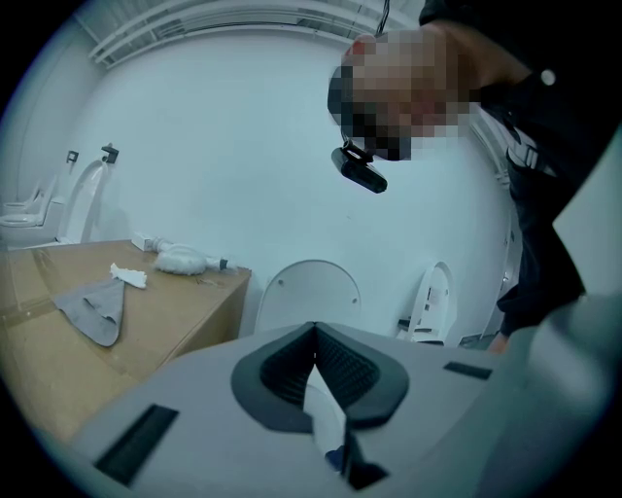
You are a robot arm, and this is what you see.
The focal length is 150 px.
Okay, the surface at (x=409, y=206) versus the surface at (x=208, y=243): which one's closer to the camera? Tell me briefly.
The nearer one is the surface at (x=208, y=243).

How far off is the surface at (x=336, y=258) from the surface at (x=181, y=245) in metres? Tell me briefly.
Close to 0.641 metres.

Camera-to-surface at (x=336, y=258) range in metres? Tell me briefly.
I'd estimate 0.694 metres.

